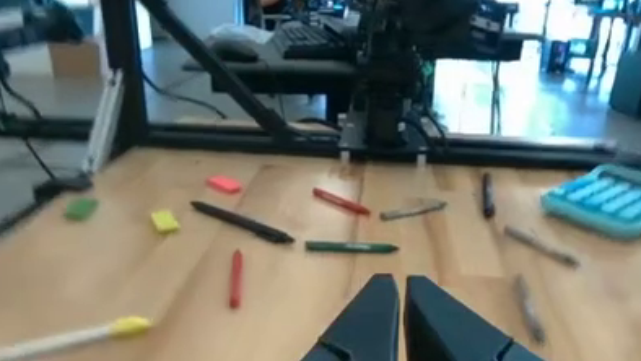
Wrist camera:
How far apart are the jaw tips and the black pen at column 267, row 233? A rough figure will do. Tell me briefly.
Approximately 16 inches.
